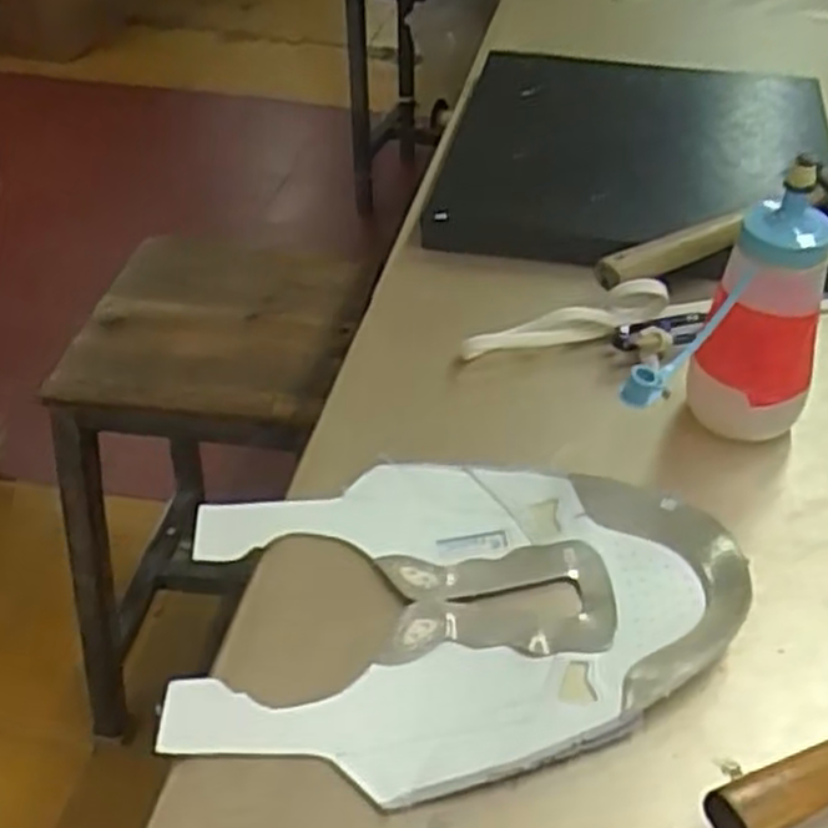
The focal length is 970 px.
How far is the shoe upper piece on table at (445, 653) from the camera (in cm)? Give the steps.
Edges: (194, 557), (750, 600)
Physical size ≈ 25.7 cm
Size in pixels = √((750 − 194)² + (600 − 557)²) = 558 px
Depth = focal length × physical size / size in pixels = 970 × 25.7 / 558 = 44.7 cm
